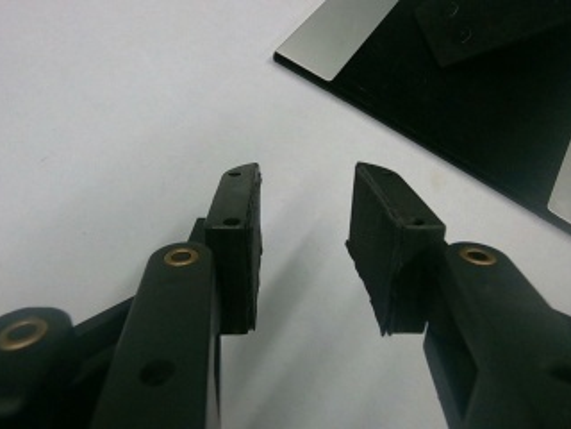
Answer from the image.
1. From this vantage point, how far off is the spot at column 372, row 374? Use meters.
0.120
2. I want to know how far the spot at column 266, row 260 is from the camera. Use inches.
5.2
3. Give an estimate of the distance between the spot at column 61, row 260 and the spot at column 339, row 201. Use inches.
3.8
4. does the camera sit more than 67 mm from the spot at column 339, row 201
Yes.
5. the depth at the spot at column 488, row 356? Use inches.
2.2
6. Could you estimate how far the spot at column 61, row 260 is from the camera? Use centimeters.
12.3
